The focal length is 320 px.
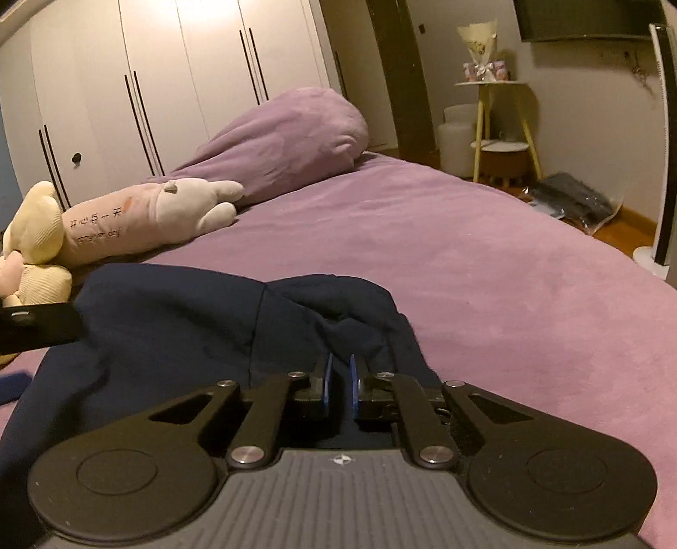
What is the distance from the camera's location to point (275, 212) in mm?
605

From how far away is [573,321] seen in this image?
0.19 m

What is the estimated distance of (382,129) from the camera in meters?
3.51

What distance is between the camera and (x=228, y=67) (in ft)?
5.44

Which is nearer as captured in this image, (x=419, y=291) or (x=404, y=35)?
(x=419, y=291)

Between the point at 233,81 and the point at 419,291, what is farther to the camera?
the point at 233,81

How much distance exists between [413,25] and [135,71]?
2.44 metres

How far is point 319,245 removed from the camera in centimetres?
41.4

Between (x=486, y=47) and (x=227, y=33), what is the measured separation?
1605 millimetres

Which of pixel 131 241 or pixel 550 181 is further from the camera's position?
pixel 550 181

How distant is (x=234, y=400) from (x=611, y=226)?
1.76 meters

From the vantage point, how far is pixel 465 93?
2.09 m

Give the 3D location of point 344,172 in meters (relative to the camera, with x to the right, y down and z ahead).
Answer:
(0.015, -0.251, 0.760)

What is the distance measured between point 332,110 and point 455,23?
2056 mm

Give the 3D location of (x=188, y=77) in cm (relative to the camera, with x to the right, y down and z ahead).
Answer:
(-97.3, -128.3, 161.5)

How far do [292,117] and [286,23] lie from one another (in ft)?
5.15

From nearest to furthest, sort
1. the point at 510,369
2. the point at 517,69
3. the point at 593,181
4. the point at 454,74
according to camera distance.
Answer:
the point at 510,369
the point at 593,181
the point at 517,69
the point at 454,74

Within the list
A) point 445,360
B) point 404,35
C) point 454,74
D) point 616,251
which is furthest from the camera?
point 404,35

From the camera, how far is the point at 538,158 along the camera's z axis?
1.65 m

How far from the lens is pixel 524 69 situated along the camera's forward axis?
1.41 metres

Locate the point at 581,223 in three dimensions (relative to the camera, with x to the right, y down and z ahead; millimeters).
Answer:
(1156, -255, 1183)

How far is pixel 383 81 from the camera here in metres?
3.26

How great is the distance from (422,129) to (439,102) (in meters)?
0.49
